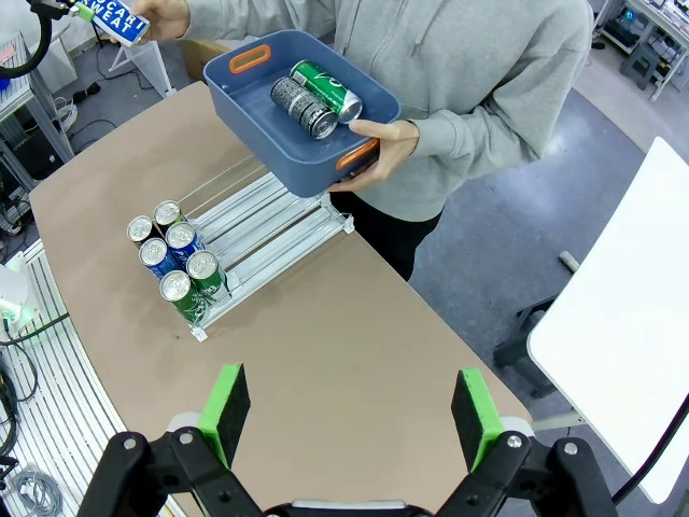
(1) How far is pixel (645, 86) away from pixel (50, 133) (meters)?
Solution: Roughly 4.773 m
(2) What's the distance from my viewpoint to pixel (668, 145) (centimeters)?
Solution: Roughly 104.3 cm
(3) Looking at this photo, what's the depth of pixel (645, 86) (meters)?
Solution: Roughly 2.686 m
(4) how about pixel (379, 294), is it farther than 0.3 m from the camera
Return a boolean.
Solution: True
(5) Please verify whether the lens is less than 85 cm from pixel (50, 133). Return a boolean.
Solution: False
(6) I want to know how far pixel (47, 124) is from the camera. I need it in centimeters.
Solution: Roughly 139.4 cm
